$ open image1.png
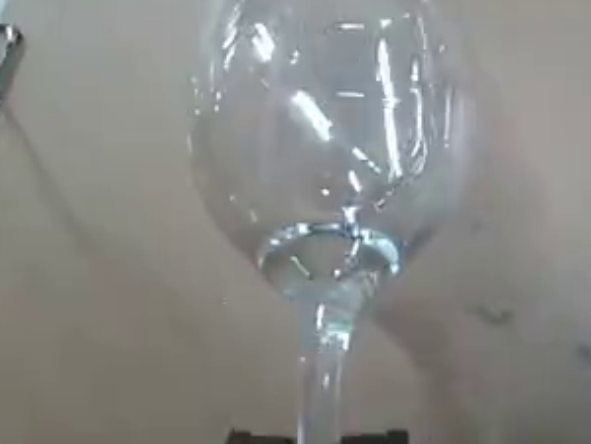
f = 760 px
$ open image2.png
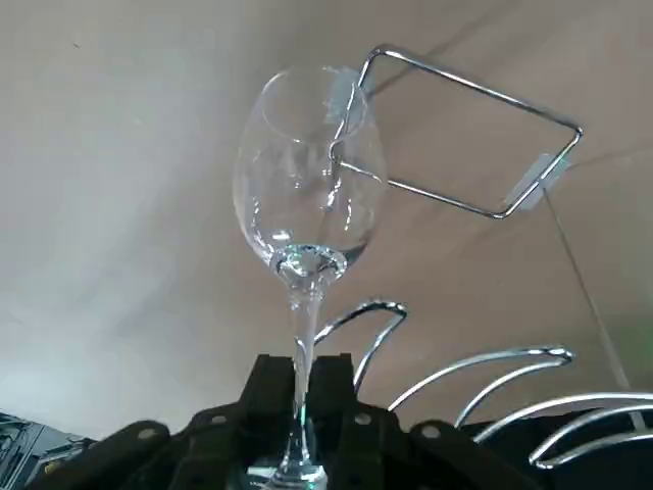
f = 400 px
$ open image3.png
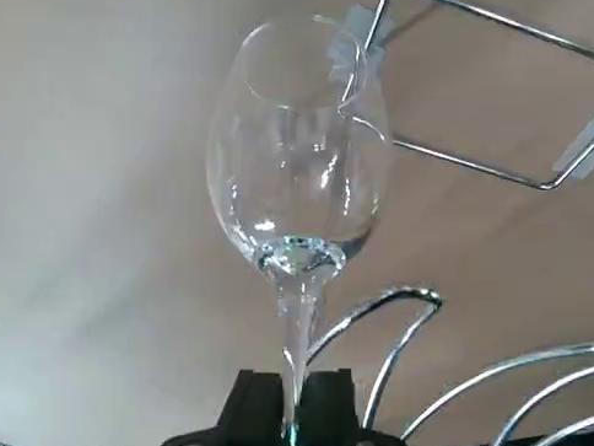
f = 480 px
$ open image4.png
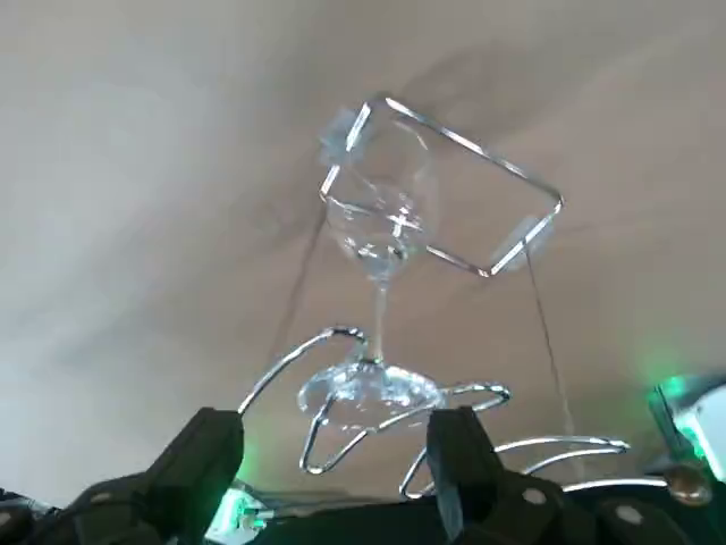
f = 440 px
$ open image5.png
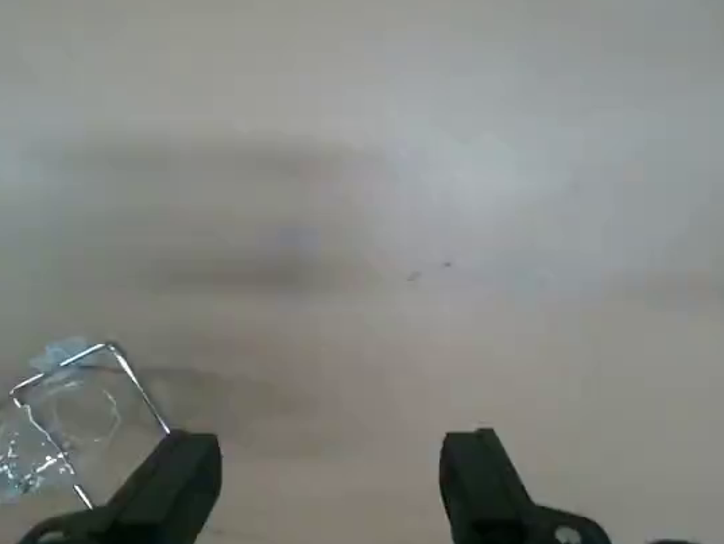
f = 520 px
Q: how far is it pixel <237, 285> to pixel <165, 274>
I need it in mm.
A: approximately 70 mm
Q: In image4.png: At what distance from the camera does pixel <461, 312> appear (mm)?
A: approximately 516 mm
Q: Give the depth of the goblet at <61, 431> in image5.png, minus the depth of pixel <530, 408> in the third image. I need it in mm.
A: -184 mm
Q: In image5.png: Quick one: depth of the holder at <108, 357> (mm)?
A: approximately 514 mm
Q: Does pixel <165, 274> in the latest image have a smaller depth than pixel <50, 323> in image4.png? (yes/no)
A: yes
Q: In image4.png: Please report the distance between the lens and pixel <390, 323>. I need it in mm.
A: approximately 543 mm
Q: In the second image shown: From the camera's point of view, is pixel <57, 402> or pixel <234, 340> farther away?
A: pixel <57, 402>
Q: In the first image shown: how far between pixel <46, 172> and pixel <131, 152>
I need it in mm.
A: approximately 52 mm
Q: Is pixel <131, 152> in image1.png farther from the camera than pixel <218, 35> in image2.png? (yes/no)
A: yes
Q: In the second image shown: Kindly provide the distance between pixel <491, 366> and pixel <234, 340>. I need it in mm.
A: approximately 440 mm
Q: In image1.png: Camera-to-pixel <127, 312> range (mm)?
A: approximately 351 mm
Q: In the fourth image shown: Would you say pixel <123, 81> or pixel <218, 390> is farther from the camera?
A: pixel <218, 390>
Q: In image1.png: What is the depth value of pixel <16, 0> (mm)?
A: approximately 436 mm
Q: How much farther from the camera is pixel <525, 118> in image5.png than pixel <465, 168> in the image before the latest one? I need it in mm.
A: 95 mm
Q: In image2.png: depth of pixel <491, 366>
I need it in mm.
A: approximately 659 mm
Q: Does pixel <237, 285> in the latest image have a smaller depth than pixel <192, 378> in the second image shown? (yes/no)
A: yes
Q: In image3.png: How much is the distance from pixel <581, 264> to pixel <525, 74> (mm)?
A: approximately 234 mm
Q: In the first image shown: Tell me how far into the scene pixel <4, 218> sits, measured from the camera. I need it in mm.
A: approximately 400 mm
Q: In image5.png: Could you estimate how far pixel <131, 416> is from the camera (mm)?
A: approximately 527 mm
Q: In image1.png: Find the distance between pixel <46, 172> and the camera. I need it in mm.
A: approximately 395 mm
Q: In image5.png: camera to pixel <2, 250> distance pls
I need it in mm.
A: approximately 490 mm
